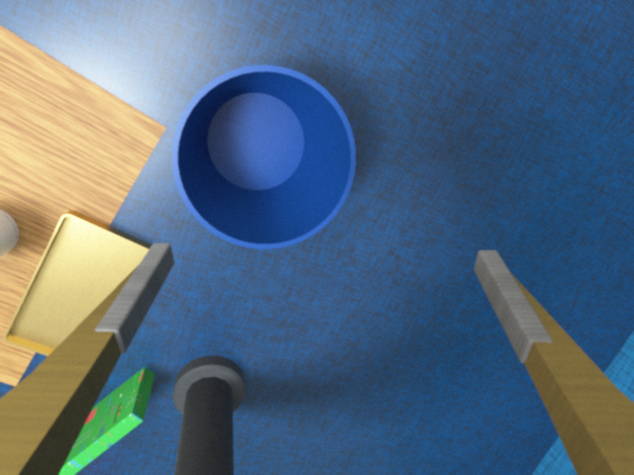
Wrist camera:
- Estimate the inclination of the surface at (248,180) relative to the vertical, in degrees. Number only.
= 90
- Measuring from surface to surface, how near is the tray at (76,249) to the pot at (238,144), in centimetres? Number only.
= 10
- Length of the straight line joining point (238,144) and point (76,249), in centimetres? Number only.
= 21
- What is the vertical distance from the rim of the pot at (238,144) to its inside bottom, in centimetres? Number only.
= 12
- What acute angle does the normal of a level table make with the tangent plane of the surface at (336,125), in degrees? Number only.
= 4
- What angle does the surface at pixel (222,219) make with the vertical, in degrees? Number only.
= 5
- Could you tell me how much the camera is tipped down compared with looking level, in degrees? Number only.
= 66
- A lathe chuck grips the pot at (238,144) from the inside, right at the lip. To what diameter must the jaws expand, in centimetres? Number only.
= 14
